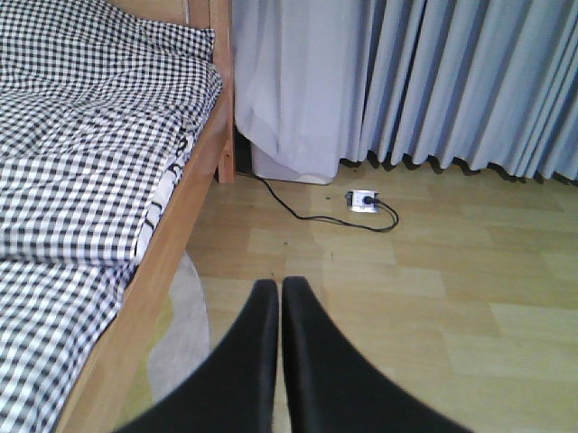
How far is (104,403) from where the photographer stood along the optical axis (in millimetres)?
712

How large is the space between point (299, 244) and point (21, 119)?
2.985 ft

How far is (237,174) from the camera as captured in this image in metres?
1.880

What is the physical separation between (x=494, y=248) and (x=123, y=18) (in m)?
1.443

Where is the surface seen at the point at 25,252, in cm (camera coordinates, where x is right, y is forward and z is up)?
(-39.6, 70.5, -8.6)

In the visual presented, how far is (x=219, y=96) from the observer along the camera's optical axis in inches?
58.23

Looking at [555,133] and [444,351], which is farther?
[555,133]

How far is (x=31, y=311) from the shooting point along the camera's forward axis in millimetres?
636

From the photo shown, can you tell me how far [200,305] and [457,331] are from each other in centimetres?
70.3

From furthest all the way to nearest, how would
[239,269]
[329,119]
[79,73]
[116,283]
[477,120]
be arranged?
[477,120] → [329,119] → [239,269] → [79,73] → [116,283]

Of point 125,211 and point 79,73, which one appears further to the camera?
point 79,73

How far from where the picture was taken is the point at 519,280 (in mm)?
1372

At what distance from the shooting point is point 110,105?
3.453ft

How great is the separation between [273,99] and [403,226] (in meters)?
0.665

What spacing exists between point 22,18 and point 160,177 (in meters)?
0.783

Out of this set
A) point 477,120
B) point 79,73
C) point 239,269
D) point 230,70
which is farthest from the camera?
point 477,120

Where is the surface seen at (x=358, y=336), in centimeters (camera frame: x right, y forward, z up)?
(21.6, 122.4, -38.2)

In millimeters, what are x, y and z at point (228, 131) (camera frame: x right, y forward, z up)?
(-189, 1659, 246)

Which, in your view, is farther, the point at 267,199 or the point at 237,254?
the point at 267,199

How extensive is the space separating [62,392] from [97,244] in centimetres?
21.6

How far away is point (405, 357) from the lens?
3.860 ft

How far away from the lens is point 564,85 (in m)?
1.646

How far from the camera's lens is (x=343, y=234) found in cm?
158.3
